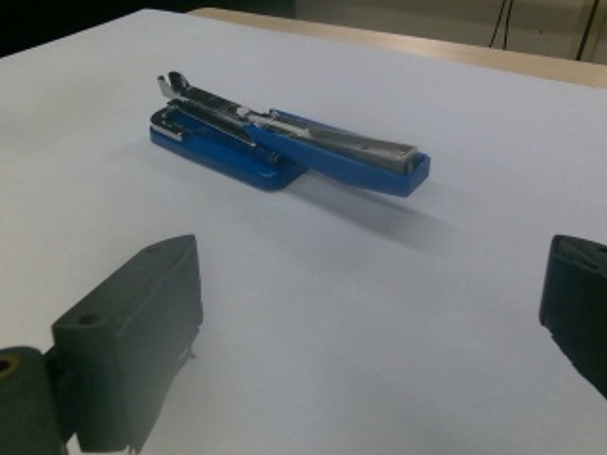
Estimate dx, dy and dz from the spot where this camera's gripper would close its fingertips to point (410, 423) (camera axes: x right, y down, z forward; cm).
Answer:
(2.0, 6.2, 2.9)

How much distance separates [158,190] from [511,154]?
22.2 centimetres

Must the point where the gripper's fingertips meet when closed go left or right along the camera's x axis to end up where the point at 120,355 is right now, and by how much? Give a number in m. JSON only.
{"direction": "left", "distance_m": 0.045}

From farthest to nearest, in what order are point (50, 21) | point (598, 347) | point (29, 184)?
point (50, 21)
point (29, 184)
point (598, 347)

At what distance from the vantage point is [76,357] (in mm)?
65

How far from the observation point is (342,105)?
0.322 meters

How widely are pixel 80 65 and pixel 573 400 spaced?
0.523 metres

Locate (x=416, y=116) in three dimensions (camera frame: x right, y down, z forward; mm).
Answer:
(83, -81, 295)

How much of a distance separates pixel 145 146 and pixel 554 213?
27.3 cm

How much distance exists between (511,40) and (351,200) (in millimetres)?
1337

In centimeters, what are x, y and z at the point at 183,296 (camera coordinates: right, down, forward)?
(-2.5, 1.4, 8.7)

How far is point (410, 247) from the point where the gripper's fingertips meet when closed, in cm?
9.7

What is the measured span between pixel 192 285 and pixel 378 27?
1595mm

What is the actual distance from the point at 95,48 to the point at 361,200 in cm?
43.2

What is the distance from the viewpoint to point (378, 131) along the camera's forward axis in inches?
11.24

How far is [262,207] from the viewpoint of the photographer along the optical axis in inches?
9.46

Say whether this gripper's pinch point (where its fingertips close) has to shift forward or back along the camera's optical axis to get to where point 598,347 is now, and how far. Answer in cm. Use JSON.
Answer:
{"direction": "back", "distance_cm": 4.0}

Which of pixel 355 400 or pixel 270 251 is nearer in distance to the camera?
pixel 355 400

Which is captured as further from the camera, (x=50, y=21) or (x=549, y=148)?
(x=50, y=21)

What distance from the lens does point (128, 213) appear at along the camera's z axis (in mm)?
253

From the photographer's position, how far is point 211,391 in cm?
16.1

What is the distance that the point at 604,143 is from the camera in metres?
0.244

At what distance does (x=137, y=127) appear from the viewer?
13.16 inches

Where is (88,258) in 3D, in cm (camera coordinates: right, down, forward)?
(-11.4, 1.7, 22.7)

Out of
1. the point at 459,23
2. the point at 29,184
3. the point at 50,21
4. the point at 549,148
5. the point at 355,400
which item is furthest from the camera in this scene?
the point at 459,23

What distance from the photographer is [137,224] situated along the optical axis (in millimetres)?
243

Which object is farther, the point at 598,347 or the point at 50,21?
the point at 50,21
